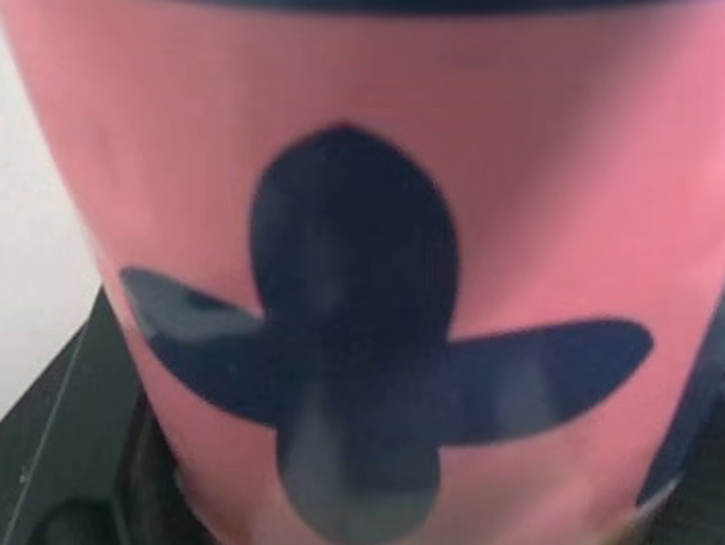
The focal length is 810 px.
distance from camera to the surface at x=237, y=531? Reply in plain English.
6.5 cm.

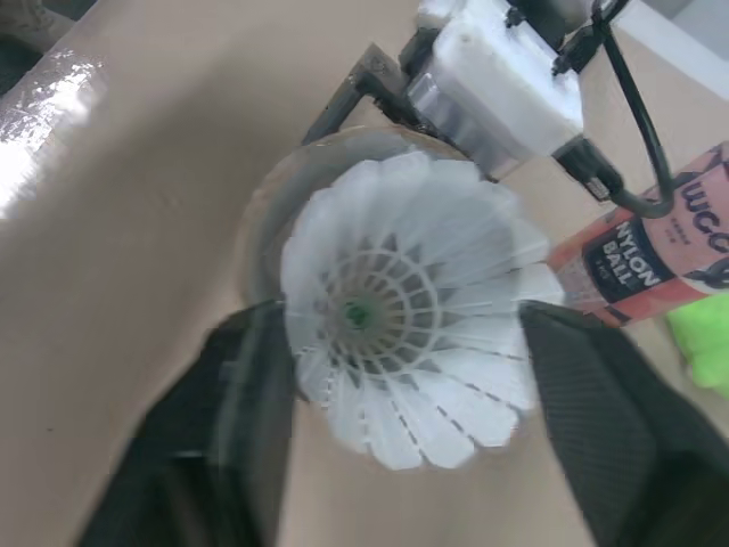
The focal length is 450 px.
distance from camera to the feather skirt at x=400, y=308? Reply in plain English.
12.9 cm.

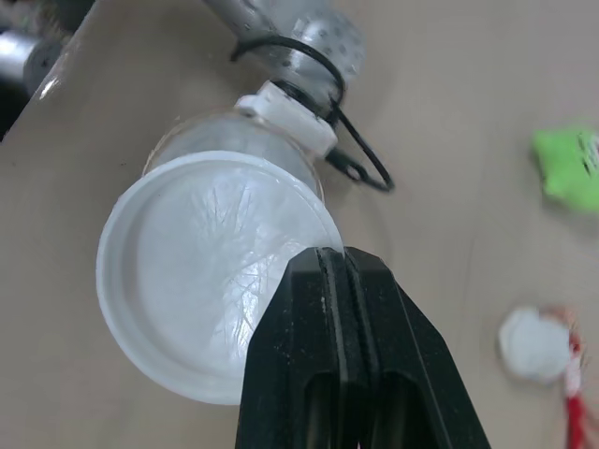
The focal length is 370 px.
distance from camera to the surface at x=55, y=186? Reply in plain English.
24.3 cm.

